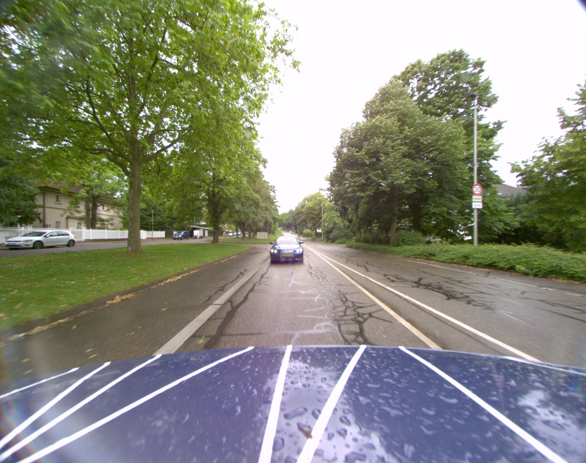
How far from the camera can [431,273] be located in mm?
9354

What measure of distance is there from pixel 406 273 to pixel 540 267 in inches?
187

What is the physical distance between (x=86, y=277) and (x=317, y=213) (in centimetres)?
4331

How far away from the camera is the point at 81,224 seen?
33.2m

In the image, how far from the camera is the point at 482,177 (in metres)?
18.7

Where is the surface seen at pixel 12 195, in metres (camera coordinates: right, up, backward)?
(-24.26, 3.10, -18.61)

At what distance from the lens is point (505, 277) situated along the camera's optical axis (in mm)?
9203

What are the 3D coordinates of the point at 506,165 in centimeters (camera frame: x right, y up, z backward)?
(1327, 411, -1385)

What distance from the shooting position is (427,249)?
1432 cm

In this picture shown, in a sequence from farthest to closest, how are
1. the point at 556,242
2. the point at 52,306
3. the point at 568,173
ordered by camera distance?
the point at 556,242
the point at 568,173
the point at 52,306

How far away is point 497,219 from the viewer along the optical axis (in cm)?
1990

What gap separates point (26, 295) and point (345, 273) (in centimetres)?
961

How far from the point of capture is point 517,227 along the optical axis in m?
21.1

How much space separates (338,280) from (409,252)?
10.2 m

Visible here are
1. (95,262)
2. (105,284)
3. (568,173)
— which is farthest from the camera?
(568,173)

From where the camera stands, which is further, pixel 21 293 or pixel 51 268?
pixel 51 268

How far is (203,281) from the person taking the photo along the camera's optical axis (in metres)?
8.23

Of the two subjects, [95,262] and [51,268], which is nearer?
[51,268]

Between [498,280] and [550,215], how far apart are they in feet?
31.4

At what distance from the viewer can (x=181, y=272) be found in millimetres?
9174

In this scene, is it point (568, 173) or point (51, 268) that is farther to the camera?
point (568, 173)

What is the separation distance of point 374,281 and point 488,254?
727 centimetres

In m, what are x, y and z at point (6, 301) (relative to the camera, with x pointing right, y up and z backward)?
(-6.69, -1.63, -4.96)
